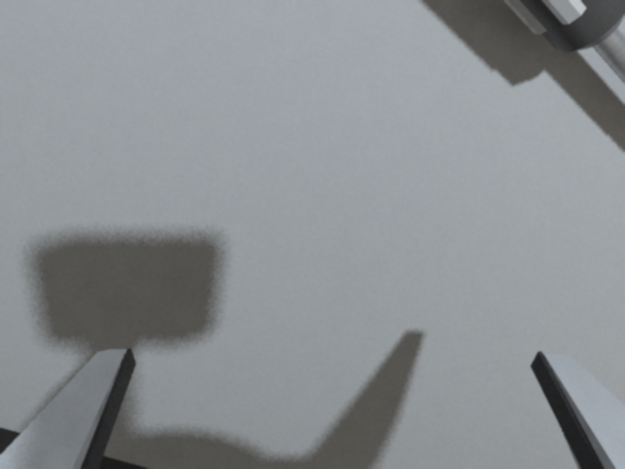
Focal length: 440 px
Query: Depth check: which is nearer the camera, the spot at pixel <150, 286> or the spot at pixel <246, 6>?
1. the spot at pixel <150, 286> 2. the spot at pixel <246, 6>
Result: 2.
Query: Give the depth of the spot at pixel <204, 362> relative to the camera.
1. 17.6 cm 2. 33.8 cm 3. 64.9 cm 4. 124.5 cm
Result: 1.
Query: 7 cm — is the spot at pixel <462, 295> closer than that to the camera?
1. No 2. Yes
Result: 1.
